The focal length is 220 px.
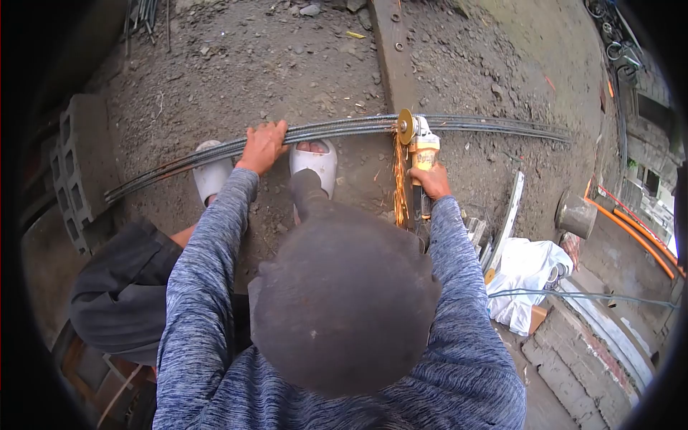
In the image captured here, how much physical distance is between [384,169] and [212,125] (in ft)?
1.62

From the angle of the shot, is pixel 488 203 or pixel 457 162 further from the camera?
pixel 488 203

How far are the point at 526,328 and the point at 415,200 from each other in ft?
2.66

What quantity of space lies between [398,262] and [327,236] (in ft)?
0.13

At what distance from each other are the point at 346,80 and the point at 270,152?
0.30 meters

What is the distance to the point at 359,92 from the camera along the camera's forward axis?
1.749ft

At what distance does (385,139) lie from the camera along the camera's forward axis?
591mm

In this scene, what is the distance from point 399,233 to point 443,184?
405mm

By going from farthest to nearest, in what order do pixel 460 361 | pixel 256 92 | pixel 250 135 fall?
pixel 256 92 → pixel 250 135 → pixel 460 361

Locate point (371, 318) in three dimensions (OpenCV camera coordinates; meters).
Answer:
(0.007, 0.046, 0.091)

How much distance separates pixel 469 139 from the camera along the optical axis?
2.232 feet

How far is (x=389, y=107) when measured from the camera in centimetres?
54.4

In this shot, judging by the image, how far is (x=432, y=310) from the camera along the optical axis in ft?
0.37

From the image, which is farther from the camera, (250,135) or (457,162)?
(457,162)

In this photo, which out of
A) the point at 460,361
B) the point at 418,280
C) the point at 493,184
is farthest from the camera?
the point at 493,184

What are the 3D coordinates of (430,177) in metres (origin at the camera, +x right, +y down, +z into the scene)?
(0.171, -0.088, 0.483)

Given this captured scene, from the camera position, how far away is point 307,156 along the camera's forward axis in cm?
51.0

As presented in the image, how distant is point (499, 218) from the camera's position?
0.87 meters

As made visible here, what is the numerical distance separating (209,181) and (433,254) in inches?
22.35

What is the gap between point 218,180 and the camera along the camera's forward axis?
1.506ft

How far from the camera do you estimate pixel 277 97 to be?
486mm

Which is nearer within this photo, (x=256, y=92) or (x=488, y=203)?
(x=256, y=92)

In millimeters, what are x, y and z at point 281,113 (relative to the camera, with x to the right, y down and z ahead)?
(-193, -266, 505)
